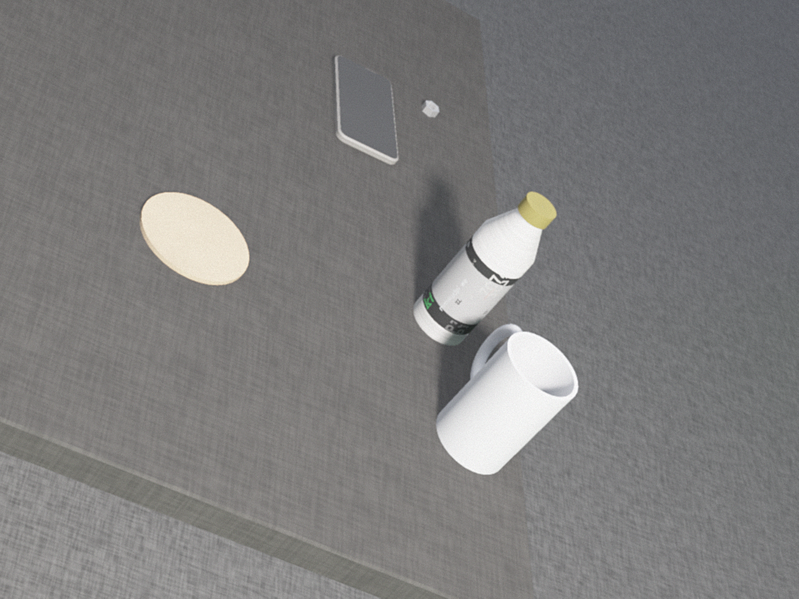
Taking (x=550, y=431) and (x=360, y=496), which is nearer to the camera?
(x=360, y=496)

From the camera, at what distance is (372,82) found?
1.43 meters

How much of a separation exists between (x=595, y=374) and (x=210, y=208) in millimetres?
1582

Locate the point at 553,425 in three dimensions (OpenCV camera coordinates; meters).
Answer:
(0.272, 0.222, 2.420)

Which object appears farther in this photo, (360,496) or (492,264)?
(492,264)

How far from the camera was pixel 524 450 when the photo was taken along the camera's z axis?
7.622ft

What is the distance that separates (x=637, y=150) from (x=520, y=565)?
8.120 feet

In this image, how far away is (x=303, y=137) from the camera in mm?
1298

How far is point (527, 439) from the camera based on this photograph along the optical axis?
109.3cm

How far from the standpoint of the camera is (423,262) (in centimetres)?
127.0

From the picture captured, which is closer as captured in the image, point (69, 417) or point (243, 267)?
point (69, 417)

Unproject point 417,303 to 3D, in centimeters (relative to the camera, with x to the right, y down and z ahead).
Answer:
(1.5, 0.3, 121.0)

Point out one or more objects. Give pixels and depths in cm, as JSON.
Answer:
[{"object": "coaster", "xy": [193, 239], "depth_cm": 109.7}, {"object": "nut", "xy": [430, 108], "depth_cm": 146.0}]

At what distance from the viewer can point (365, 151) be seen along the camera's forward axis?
133.9cm

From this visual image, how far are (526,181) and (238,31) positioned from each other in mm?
1674

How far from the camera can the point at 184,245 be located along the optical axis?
1.08 meters

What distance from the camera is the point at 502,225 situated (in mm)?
1142

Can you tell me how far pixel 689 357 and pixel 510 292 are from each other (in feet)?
1.55
